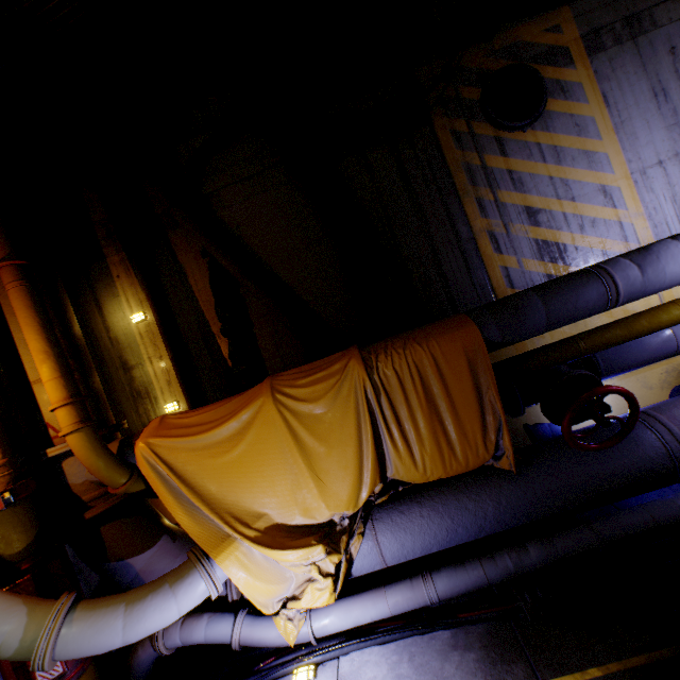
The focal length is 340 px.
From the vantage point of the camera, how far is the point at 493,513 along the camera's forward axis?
3377 millimetres

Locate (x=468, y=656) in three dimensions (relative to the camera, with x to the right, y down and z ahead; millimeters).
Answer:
(986, 2435, 2619)

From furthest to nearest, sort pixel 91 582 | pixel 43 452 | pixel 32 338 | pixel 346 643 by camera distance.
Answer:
pixel 91 582 → pixel 43 452 → pixel 32 338 → pixel 346 643

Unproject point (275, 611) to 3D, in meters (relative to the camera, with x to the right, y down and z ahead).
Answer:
(-0.61, 2.59, 3.25)

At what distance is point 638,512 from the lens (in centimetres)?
296

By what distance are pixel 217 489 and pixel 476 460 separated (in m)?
2.66

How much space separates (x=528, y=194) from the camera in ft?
14.7

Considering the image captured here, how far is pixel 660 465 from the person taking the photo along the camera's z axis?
3242 mm

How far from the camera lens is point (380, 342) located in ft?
11.8

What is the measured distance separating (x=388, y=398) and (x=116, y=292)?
4.21 metres

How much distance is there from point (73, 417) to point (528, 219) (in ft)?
18.7

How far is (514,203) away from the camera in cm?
448

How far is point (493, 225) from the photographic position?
451 cm

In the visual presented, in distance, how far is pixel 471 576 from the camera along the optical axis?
3.02 metres

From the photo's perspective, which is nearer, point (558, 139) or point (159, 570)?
point (159, 570)

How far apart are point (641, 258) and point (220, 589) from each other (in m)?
5.02

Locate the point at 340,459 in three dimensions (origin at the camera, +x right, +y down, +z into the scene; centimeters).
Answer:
(1, 121, 345)

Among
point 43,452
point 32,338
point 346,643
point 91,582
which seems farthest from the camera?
point 91,582

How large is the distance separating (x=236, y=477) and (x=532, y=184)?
16.6ft

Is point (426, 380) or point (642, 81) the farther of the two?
point (642, 81)

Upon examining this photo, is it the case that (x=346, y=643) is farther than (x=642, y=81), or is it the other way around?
(x=642, y=81)

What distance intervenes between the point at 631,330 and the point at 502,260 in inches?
65.4

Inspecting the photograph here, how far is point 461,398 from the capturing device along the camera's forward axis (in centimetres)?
341
